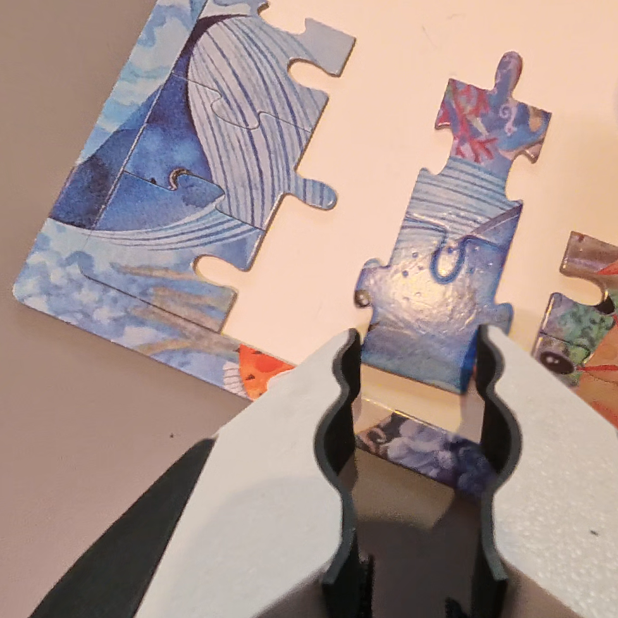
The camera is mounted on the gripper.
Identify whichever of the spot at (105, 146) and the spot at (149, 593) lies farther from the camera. spot at (105, 146)
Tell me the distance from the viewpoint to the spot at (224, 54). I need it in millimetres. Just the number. 183
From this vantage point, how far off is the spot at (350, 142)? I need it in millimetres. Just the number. 170
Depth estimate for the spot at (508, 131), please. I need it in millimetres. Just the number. 161
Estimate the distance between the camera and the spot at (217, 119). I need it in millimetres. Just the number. 179
